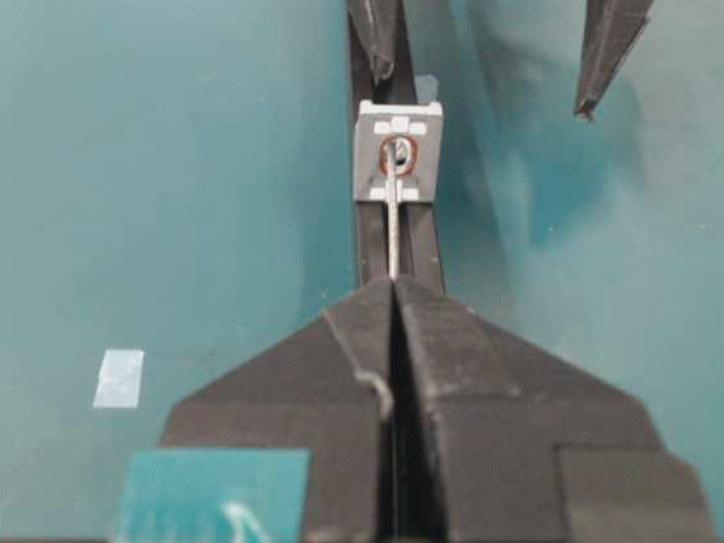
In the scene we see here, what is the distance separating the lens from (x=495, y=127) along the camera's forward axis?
28.4 centimetres

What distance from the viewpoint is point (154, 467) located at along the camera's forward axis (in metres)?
0.072

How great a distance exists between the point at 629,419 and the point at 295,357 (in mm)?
39

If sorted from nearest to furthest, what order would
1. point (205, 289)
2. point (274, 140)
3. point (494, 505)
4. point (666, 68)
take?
point (494, 505), point (205, 289), point (274, 140), point (666, 68)

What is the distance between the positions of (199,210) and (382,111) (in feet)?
0.284

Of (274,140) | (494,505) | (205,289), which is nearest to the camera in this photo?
(494,505)

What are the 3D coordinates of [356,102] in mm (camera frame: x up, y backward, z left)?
(47, -230, 1)

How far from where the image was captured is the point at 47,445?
19.5 cm

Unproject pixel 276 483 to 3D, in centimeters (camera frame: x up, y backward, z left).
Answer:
(-1.8, -7.1, 0.7)

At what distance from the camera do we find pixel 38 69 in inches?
11.54

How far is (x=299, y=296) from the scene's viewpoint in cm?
22.8

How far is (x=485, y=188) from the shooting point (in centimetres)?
26.3

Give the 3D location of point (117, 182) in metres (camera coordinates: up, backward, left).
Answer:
(0.027, -0.256, 0.075)

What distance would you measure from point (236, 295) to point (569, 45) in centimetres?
17.6

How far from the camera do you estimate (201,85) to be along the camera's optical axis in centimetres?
29.1

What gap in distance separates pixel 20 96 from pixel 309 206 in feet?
0.366

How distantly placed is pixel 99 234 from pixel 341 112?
3.64 inches

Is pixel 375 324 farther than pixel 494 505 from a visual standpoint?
Yes

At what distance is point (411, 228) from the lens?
19.8 cm

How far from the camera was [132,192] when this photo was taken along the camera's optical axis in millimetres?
253

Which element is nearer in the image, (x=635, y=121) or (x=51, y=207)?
(x=51, y=207)

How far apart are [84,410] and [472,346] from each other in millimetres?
130

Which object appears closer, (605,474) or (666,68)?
(605,474)
